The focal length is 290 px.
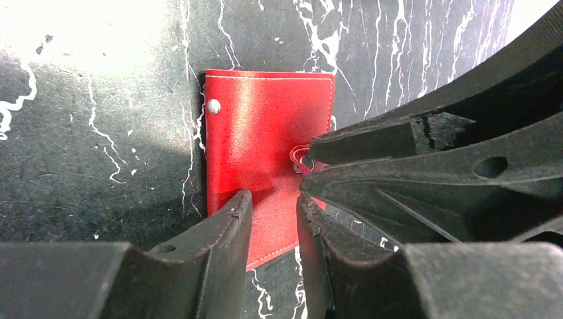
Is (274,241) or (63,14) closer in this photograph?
(63,14)

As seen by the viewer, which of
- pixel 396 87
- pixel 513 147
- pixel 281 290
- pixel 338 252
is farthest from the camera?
pixel 396 87

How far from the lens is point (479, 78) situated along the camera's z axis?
11.7 centimetres

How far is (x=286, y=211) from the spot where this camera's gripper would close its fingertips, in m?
0.033

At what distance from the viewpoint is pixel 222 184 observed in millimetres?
143

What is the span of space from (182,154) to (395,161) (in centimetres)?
9.4

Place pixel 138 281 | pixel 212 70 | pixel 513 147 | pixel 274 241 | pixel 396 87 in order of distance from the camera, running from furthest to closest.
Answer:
pixel 396 87, pixel 274 241, pixel 212 70, pixel 513 147, pixel 138 281

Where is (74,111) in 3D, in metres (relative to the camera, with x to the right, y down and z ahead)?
(-0.073, -0.018, 0.102)

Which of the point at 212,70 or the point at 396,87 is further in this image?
the point at 396,87

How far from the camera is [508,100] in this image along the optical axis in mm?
114

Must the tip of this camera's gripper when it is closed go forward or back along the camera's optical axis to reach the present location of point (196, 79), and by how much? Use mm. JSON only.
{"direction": "back", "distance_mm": 19}

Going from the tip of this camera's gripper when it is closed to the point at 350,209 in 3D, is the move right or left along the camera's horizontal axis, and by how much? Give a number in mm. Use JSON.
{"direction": "right", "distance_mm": 38}

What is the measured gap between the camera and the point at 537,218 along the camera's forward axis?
0.309 feet

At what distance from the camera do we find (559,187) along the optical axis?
0.282 feet

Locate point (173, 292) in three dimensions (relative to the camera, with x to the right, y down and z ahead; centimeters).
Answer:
(-1.8, 2.3, 5.0)

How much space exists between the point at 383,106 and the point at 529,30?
5.59 inches

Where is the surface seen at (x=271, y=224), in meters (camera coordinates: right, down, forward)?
(-0.003, 0.037, 0.173)

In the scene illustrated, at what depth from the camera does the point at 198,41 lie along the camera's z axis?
127 mm

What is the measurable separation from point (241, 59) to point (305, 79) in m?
0.037

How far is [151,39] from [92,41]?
2.1 centimetres

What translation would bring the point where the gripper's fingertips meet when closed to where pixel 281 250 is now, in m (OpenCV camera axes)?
(0.006, 0.039, 0.036)

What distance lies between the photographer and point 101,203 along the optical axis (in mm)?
114

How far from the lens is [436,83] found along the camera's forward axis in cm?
32.3

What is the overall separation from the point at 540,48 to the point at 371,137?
0.225 feet

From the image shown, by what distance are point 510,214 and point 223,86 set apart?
0.412 ft

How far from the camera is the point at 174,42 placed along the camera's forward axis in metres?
0.121

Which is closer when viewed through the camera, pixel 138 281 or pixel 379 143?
pixel 138 281
